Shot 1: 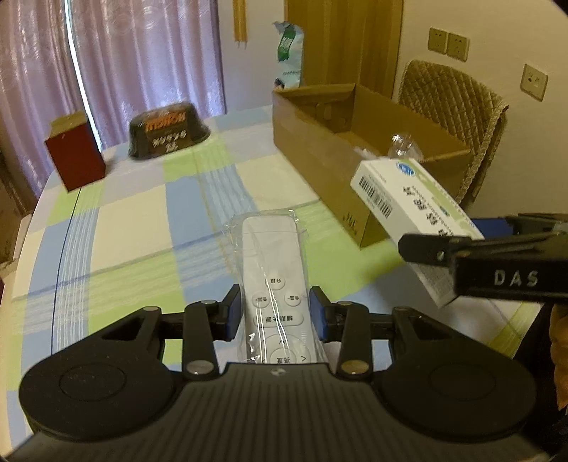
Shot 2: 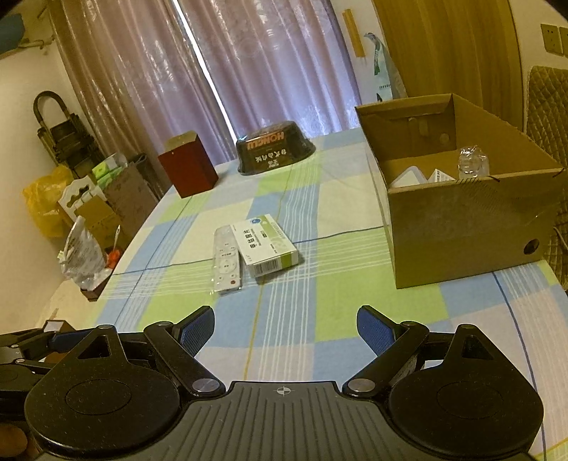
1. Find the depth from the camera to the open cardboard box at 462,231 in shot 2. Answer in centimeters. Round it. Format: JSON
{"answer_cm": 21}
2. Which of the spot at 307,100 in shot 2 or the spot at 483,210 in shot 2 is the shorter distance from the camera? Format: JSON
{"answer": "spot at 483,210 in shot 2"}
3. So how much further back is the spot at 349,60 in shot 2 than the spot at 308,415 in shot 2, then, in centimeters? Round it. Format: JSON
{"answer_cm": 111}
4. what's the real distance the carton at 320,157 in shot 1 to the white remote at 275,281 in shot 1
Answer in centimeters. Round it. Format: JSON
{"answer_cm": 28}
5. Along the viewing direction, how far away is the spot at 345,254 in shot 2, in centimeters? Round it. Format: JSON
{"answer_cm": 35}
